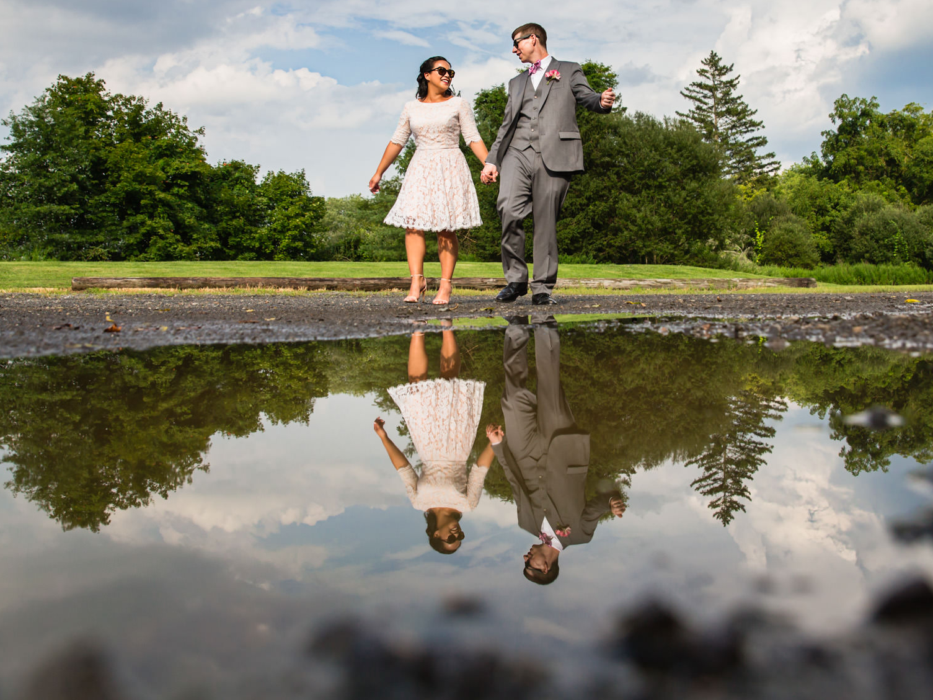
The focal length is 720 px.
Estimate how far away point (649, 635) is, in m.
0.742
